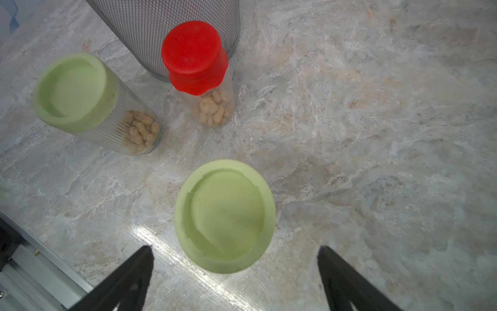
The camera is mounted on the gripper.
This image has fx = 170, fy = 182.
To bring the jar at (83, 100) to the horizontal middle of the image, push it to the right.
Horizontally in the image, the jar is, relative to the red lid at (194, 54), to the left.
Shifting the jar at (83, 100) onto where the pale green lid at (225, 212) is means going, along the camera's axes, 147 millimeters right, 95 millimeters down and 37 millimeters back.
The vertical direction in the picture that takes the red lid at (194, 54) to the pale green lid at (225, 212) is down.
